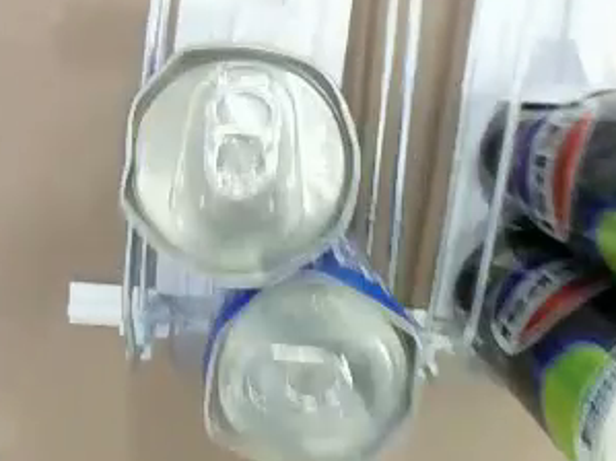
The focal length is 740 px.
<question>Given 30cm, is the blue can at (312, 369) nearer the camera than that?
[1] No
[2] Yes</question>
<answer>[2] Yes</answer>
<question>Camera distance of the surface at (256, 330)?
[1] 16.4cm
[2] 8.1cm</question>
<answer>[1] 16.4cm</answer>
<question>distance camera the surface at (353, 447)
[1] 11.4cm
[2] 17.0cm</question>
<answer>[2] 17.0cm</answer>
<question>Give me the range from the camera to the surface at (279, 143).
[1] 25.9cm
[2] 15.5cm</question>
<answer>[2] 15.5cm</answer>
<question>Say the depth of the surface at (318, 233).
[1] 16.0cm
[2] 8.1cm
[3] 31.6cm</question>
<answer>[1] 16.0cm</answer>
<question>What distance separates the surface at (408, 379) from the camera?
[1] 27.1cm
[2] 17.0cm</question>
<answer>[2] 17.0cm</answer>
